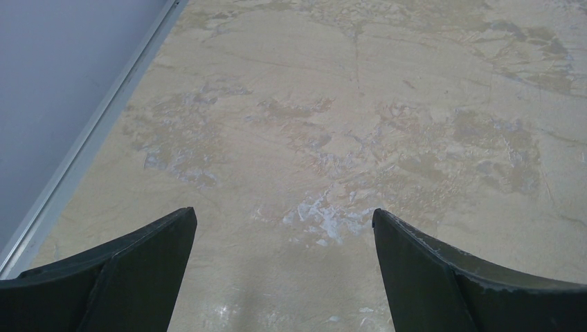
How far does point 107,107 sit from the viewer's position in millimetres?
318

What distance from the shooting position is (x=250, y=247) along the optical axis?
225 mm

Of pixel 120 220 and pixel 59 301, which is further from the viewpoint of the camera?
pixel 120 220

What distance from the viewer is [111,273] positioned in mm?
82

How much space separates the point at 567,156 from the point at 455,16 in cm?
20.0

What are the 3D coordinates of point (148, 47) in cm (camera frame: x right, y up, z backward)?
(-18.3, 14.9, -36.1)

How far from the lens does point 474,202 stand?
0.236 meters

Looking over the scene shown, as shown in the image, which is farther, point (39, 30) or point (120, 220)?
point (39, 30)

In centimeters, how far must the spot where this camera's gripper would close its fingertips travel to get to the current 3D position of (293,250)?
8.3

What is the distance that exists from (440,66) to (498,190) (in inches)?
5.65

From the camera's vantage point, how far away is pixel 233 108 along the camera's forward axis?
29.0 cm

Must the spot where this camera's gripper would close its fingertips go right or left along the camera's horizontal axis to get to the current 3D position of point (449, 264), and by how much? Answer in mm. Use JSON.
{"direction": "right", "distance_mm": 50}

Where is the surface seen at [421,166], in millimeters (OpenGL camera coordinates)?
(105, 2, -253)

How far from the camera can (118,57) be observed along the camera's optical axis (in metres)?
0.362

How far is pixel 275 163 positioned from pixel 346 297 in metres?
0.120

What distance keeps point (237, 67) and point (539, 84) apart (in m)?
0.308

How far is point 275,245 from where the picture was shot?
22.5 centimetres

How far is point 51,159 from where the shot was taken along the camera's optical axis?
29.9 centimetres

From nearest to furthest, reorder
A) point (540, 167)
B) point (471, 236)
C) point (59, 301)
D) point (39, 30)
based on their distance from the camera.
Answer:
point (59, 301), point (471, 236), point (540, 167), point (39, 30)

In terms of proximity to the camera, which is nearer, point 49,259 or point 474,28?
point 49,259

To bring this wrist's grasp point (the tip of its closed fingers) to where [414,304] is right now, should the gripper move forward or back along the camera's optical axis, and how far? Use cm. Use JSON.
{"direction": "back", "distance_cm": 5.0}

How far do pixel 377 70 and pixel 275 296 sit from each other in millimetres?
238

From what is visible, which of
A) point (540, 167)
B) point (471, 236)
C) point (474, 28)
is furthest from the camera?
point (474, 28)

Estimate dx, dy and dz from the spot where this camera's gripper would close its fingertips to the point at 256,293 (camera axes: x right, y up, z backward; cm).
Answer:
(-2.1, -6.4, -6.1)

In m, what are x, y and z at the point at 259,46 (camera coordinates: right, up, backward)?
(-0.044, 0.137, -0.333)

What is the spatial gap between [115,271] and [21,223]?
0.265 m

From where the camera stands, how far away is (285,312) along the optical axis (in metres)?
0.202
